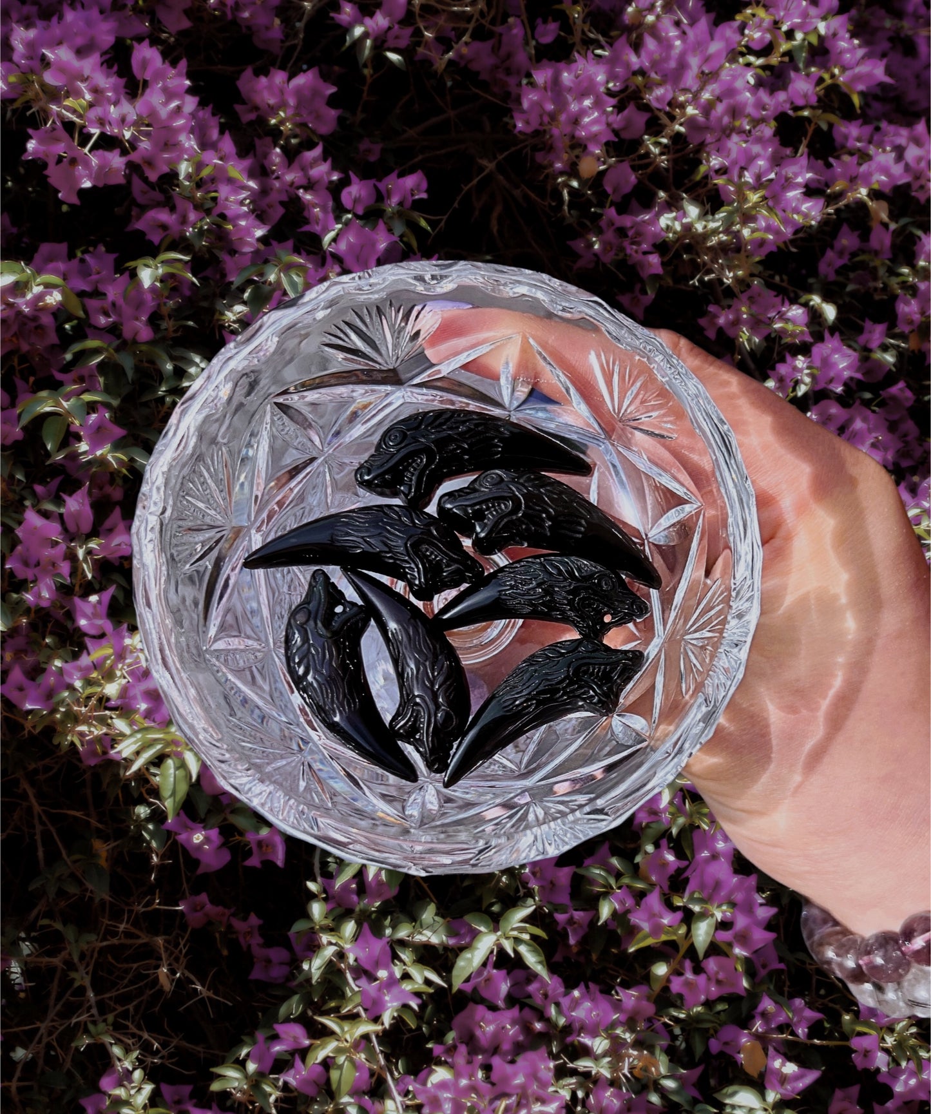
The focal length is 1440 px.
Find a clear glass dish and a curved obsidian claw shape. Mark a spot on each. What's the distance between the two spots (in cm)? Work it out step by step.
Clear glass dish: pixel (307, 471), depth ≈ 37.5 cm
Curved obsidian claw shape: pixel (455, 452), depth ≈ 35.5 cm
Gap across the image ≈ 3.9 cm
Depth gap = 37.5 − 35.5 = 2.0 cm
Total distance = √(gap across the image² + depth gap²) = √(3.9² + 2.0²) = 4.4 cm
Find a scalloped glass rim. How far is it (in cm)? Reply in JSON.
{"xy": [489, 828], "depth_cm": 35.9}
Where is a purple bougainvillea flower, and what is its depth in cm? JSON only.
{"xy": [492, 1031], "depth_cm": 43.8}
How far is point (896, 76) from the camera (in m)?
0.55
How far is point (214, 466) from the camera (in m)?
0.36
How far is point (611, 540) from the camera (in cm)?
35.2
